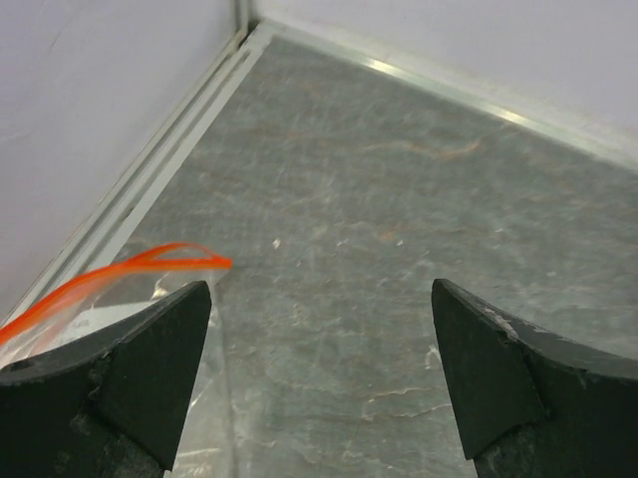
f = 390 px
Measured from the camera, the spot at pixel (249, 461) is 0.340 meters away.
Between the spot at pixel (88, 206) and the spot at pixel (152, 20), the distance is 0.229 meters.
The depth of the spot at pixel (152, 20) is 0.441 meters.
